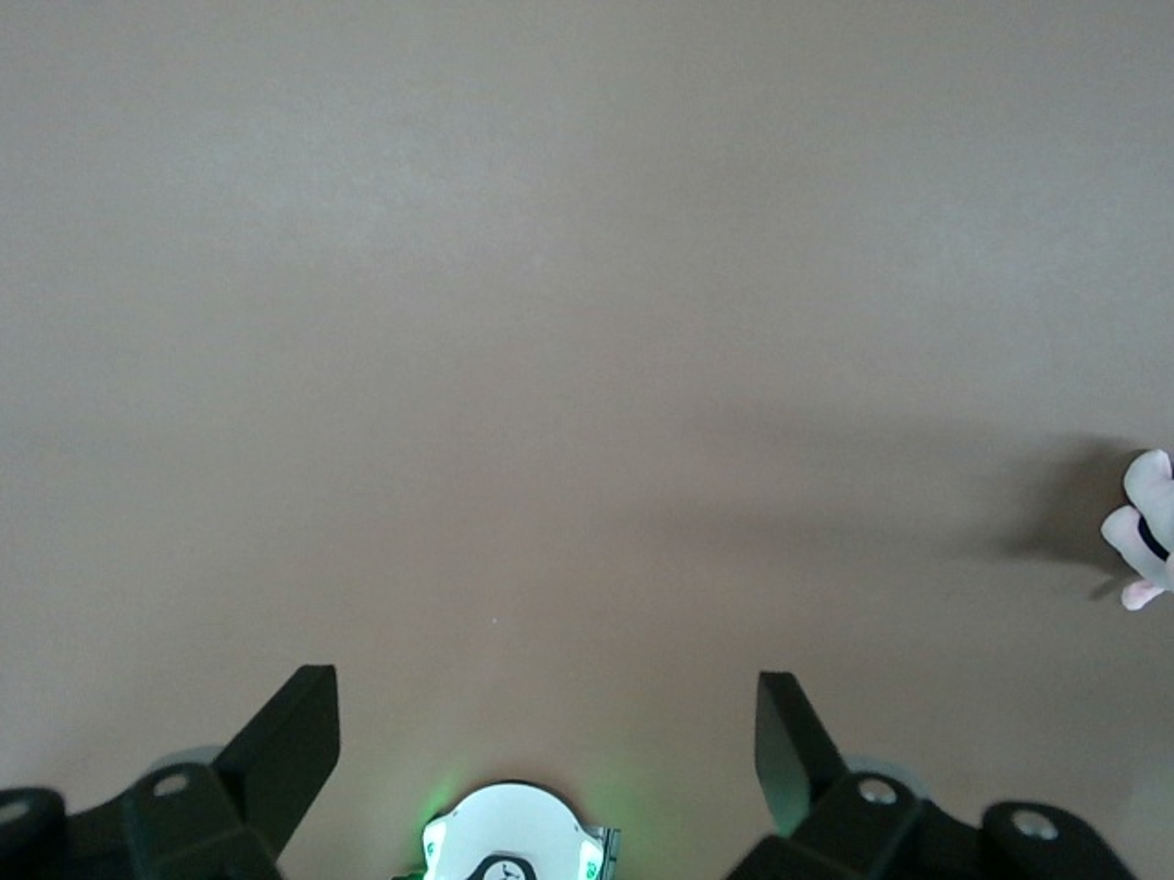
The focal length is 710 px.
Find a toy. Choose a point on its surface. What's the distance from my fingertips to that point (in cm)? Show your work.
Where the fingertips would meet: at (548, 716), depth ≈ 16.4 cm
Toy: at (1140, 530), depth ≈ 61.4 cm
Ahead = object depth - fingertip depth = 61.4 - 16.4 = 45.0 cm
Right of the fingertips ≈ 48.8 cm
Down from the fingertips ≈ 1.0 cm
Distance = √(ahead² + right² + down²) = √(45.0² + 48.8² + 1.0²) = 66.4 cm
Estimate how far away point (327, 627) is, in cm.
66.6
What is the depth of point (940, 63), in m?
0.551
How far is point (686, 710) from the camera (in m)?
0.675
